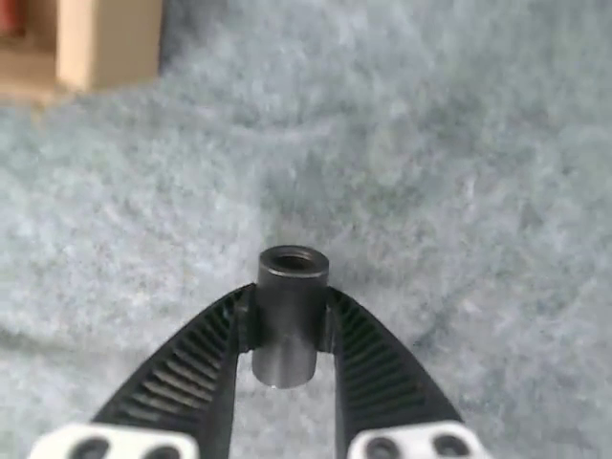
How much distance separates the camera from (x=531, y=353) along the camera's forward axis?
13.6 centimetres

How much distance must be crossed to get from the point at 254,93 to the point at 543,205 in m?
0.09

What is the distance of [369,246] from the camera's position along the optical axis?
0.411 feet

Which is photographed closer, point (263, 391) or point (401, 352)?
point (401, 352)

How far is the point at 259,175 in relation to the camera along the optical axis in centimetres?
11.9

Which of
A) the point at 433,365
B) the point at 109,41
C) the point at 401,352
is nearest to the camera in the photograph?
the point at 109,41

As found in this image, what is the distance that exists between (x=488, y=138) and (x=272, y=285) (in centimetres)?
6.9

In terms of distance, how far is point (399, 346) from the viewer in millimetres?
101

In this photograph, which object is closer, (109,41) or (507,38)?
(109,41)

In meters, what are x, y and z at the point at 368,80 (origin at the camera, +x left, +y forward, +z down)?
(-0.014, 0.111, -0.038)

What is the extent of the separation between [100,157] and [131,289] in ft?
0.13

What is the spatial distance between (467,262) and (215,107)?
0.08 meters

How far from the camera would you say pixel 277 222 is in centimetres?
12.3

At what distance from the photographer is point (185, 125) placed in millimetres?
114

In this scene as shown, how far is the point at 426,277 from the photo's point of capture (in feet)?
0.42

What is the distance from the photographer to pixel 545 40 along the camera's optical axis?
108 mm

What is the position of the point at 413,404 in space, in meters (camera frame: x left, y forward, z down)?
(-0.019, 0.085, 0.034)

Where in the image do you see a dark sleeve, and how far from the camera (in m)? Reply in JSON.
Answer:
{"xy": [290, 311], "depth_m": 0.111}
